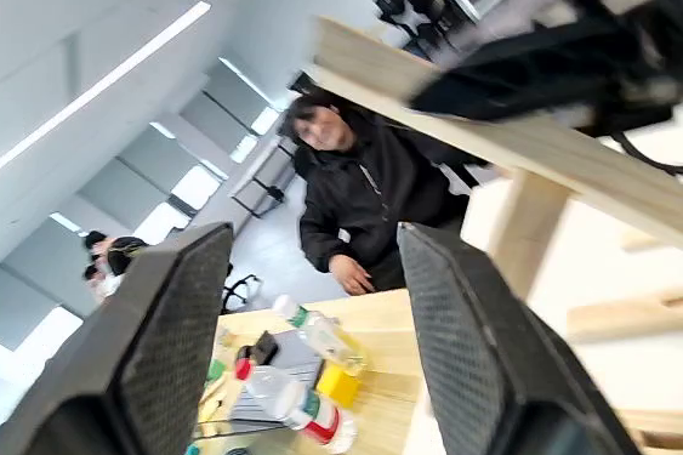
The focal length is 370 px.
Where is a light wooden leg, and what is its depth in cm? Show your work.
Pixel: (535, 203)
Opposite edges: (498, 223), (547, 244)
Apparent size = sqrt((547 - 498)**2 + (244 - 223)**2) = 53 px
Physical size ~ 2.3 cm
Distance from the camera = focal length * physical size / apparent size = 370 * 2.3 / 53 = 16.1 cm
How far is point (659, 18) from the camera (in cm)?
14.2
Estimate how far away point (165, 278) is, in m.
0.066
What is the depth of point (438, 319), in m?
0.075
